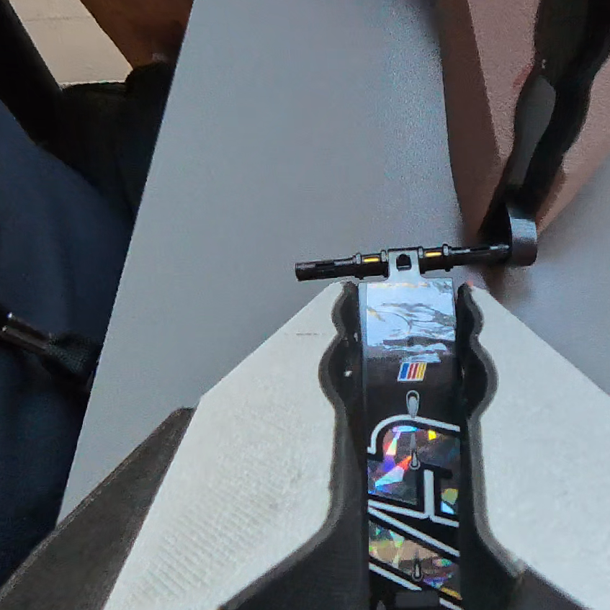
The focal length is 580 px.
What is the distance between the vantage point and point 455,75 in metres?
0.14

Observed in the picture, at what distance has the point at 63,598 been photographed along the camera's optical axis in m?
0.07

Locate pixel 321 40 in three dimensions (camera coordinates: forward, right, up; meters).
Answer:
(0.209, 0.009, 0.090)

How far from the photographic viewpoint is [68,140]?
362 millimetres

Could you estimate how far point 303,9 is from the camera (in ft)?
0.71

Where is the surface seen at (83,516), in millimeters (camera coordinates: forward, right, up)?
(80, -27, -28)

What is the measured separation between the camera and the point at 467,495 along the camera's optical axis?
0.256 feet

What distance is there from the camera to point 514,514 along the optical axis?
70mm

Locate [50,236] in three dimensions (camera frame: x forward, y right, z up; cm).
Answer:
(25.0, -9.4, 2.5)

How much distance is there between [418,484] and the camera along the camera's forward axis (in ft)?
0.41

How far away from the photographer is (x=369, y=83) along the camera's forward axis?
196mm

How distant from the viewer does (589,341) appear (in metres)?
0.14
